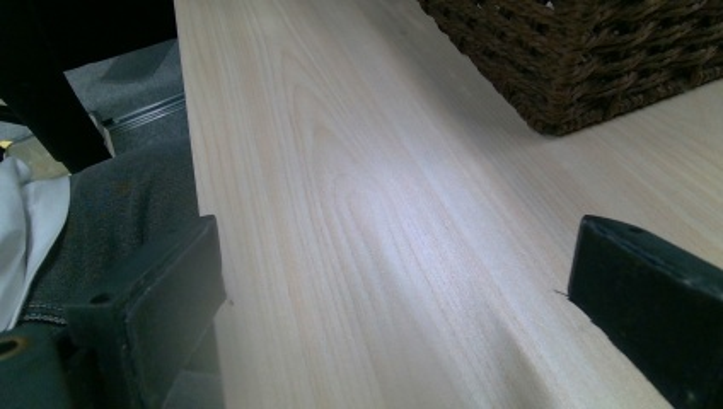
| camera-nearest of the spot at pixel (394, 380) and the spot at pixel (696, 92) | the spot at pixel (394, 380) |
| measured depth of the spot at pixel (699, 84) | 18.4 cm |
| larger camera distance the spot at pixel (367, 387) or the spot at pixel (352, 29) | the spot at pixel (352, 29) |
